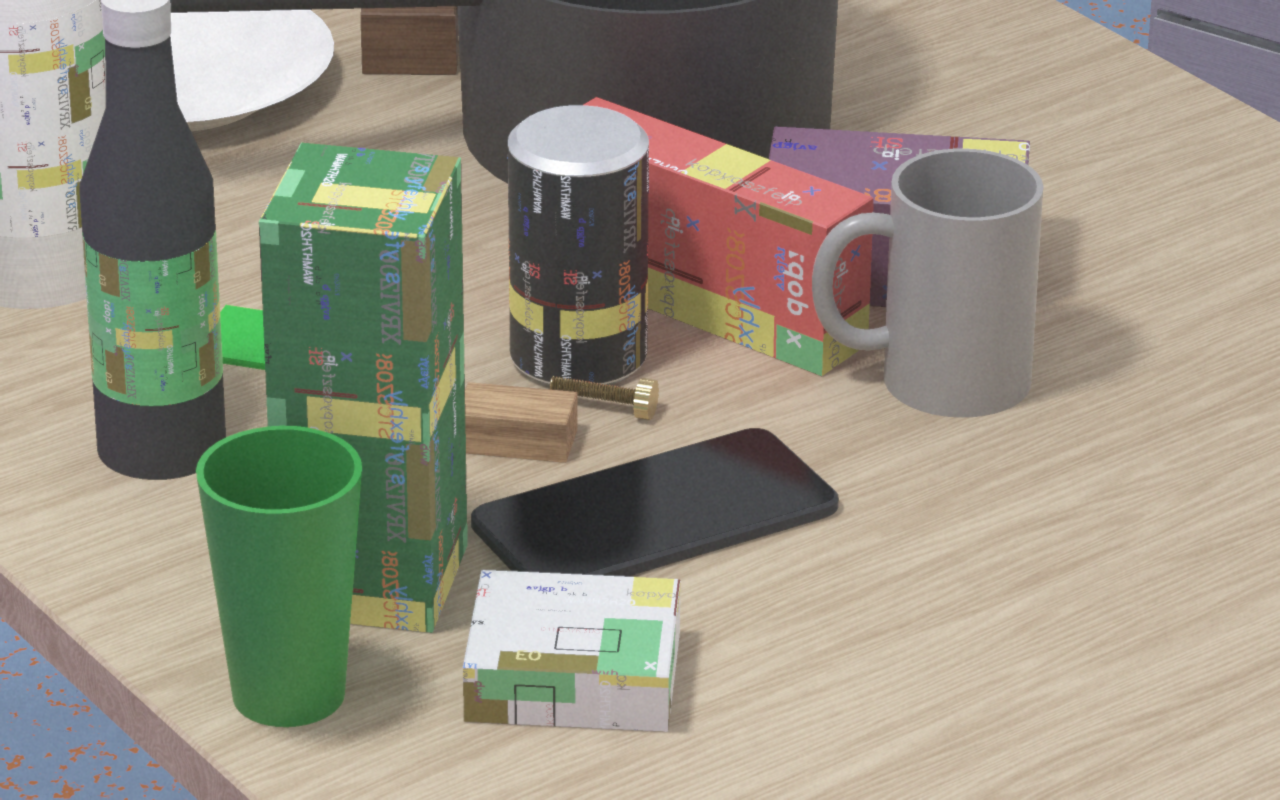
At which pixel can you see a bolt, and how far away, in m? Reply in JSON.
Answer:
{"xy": [611, 393], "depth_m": 2.061}

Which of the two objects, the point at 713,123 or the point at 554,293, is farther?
the point at 713,123

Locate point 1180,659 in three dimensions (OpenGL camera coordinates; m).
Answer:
(0.234, -0.112, -1.896)

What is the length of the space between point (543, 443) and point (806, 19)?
316 millimetres

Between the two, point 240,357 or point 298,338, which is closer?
point 298,338

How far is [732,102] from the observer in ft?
7.25

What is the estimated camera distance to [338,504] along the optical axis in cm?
179.3

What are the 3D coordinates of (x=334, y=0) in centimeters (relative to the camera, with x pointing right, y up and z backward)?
(-15.2, 19.8, -217.9)

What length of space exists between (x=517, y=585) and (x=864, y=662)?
153 mm

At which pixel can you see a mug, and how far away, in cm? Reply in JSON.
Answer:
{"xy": [950, 282], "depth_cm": 202.9}

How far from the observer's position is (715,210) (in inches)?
82.47

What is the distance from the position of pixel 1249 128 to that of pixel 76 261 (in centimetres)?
62.8

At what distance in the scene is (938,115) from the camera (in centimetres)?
233.0

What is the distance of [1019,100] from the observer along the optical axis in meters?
2.35

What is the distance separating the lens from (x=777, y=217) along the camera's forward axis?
207.1 centimetres

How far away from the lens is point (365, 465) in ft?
6.13

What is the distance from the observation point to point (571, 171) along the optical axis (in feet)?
6.63

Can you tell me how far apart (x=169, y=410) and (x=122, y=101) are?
15.2cm

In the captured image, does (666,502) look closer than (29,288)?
Yes
